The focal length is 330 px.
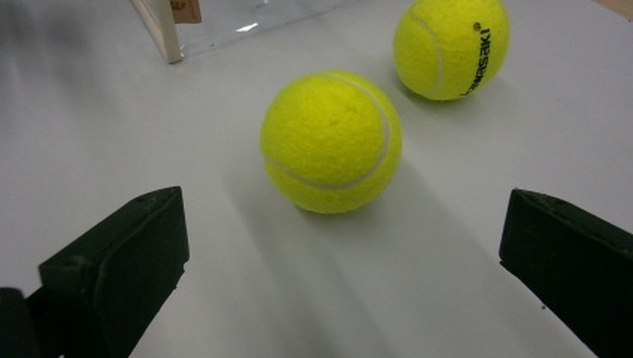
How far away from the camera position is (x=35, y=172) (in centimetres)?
18.4

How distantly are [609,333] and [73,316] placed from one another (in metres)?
0.098

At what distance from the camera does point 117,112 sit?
0.688 ft

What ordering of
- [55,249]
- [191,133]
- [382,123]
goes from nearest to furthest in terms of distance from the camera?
[382,123], [55,249], [191,133]

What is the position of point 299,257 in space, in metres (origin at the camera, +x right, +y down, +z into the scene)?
(-0.008, 0.039, 0.160)

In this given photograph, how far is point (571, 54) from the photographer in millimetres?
248

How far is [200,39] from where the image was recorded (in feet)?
0.828

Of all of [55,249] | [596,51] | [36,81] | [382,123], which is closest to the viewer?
[382,123]

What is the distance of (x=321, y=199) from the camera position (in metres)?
0.137

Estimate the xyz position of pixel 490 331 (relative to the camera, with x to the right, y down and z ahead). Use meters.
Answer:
(0.077, 0.068, 0.143)

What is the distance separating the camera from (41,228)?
16.6 centimetres

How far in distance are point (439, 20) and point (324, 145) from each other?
0.107 metres

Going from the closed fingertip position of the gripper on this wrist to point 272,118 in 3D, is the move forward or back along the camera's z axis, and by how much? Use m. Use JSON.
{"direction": "forward", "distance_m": 0.025}

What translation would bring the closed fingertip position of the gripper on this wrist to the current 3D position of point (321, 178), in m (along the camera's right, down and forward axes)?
(-0.007, -0.007, 0.016)

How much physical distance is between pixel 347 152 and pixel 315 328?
7.9cm

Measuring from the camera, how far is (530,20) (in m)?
0.272

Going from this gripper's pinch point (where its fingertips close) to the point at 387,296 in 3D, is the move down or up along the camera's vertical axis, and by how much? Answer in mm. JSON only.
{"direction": "down", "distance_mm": 48}

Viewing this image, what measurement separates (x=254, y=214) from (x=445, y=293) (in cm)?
10.2

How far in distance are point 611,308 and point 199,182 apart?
0.567 ft

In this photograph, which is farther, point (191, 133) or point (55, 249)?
point (191, 133)

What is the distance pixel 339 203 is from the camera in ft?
0.456

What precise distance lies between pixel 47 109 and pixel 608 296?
28.4cm

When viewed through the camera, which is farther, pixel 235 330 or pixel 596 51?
pixel 596 51

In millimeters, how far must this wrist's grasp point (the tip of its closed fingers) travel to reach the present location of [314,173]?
20

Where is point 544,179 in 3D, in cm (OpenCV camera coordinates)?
(13.2, 0.1, 18.6)

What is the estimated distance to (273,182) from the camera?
14.7cm
